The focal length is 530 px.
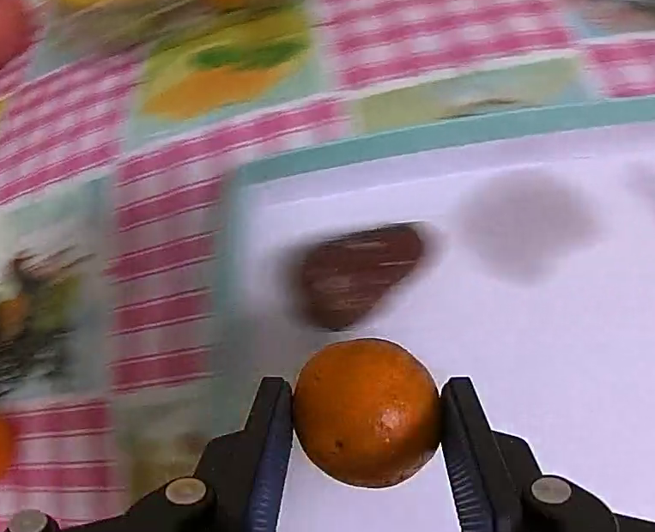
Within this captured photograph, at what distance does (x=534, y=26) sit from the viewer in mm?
237

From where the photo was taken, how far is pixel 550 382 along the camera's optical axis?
172 mm

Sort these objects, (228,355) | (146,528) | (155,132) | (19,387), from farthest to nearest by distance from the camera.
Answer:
1. (155,132)
2. (19,387)
3. (228,355)
4. (146,528)

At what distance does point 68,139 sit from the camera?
289 mm

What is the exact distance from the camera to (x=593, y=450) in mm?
159

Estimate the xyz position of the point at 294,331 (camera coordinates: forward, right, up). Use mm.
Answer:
(204, -13, -26)

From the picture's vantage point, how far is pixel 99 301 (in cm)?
24.1

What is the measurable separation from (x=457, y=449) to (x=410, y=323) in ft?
0.319

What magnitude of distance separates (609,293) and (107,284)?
22.3cm

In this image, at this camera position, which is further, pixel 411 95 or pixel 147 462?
pixel 411 95

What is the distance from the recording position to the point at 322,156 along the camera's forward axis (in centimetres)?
20.5

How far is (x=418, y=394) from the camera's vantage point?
0.366 feet

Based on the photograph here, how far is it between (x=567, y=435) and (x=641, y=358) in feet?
0.133

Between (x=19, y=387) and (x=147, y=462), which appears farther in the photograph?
(x=19, y=387)

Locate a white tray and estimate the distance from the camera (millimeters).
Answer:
(621, 398), 163 millimeters

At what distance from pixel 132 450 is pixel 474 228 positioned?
0.558 feet

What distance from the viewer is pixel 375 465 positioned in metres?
0.108

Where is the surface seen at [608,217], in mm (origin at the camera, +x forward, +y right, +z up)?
(190, 113, 19)
